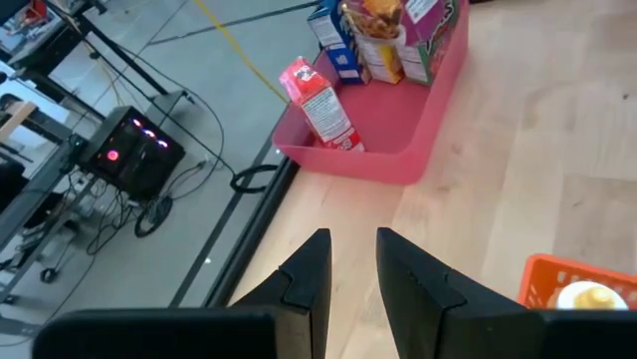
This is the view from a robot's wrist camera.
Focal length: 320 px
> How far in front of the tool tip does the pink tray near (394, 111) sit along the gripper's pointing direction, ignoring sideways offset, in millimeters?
337 mm
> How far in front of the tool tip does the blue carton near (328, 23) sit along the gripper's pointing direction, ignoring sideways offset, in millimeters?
357 mm
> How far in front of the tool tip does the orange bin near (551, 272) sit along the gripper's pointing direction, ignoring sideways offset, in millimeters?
82 mm
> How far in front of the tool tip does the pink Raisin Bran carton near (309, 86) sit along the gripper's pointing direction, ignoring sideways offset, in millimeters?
244 mm
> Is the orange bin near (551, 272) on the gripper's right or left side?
Right
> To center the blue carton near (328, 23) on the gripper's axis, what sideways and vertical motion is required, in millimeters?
Left: 2 mm, up: 106 mm
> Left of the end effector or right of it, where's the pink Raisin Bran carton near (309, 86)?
Left
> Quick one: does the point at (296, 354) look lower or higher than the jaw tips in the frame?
Lower
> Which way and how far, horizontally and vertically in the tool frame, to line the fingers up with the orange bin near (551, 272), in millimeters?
Right: 142 mm, down: 72 mm
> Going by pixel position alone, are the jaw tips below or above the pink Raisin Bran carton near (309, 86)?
Below
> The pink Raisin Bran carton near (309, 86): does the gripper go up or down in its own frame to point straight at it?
Up
